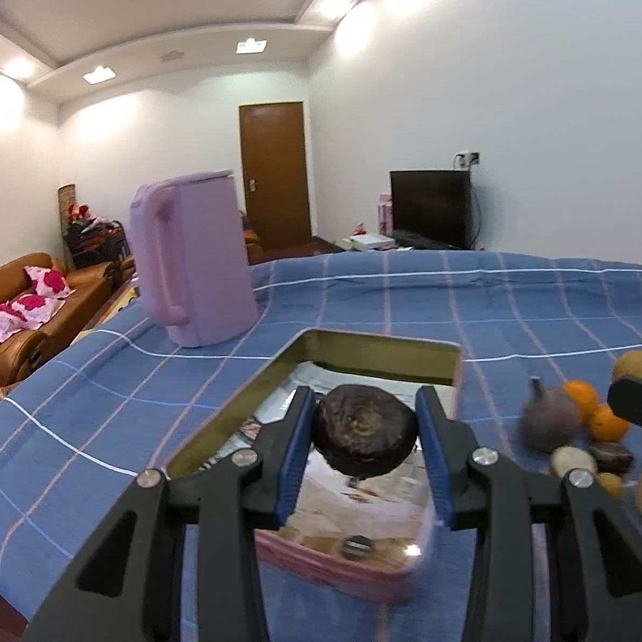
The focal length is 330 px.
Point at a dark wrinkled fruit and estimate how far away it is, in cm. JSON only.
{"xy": [363, 430], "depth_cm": 10.2}
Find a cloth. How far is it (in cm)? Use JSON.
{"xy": [120, 401], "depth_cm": 26.3}
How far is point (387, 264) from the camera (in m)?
0.482
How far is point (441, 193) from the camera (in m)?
1.737
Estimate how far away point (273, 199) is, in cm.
412.1
